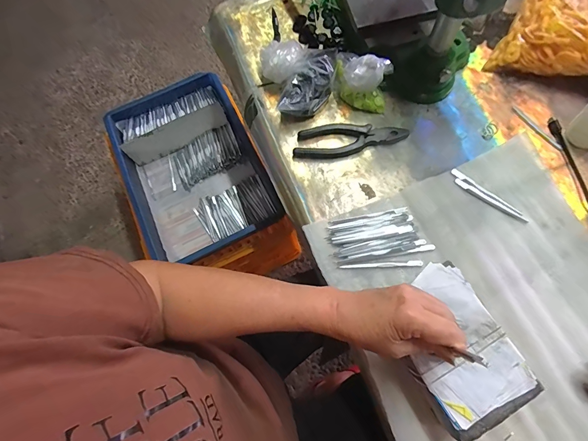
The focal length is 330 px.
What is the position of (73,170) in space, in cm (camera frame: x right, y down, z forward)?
(-76.3, -17.4, 114.3)

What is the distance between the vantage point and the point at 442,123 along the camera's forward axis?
1.627 feet

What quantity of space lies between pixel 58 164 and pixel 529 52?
52.62 inches

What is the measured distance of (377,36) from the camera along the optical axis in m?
0.508

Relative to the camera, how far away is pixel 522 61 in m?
0.495

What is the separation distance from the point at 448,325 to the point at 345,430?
0.984 feet

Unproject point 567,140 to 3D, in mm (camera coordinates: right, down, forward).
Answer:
(389, -113, 470)

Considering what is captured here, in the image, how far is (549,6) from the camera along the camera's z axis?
0.462m

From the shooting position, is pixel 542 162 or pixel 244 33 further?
pixel 244 33

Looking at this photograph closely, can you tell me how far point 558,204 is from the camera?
44.6cm

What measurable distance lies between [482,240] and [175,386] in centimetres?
39.6

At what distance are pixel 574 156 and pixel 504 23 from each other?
243mm

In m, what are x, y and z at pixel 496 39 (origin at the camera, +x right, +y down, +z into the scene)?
(0.326, -0.291, 0.532)

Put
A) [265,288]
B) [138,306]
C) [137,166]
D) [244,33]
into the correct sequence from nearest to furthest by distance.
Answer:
[138,306] < [265,288] < [244,33] < [137,166]

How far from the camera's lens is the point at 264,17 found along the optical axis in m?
0.576

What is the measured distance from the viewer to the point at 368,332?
29.2 centimetres

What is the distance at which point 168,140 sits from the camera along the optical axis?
0.791 meters

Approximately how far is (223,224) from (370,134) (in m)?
0.401

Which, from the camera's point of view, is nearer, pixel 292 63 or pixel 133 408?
pixel 133 408

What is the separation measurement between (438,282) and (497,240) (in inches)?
5.25

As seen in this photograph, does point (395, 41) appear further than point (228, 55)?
No

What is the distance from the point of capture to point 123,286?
273 mm

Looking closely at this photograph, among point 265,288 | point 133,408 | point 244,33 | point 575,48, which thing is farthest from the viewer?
point 244,33
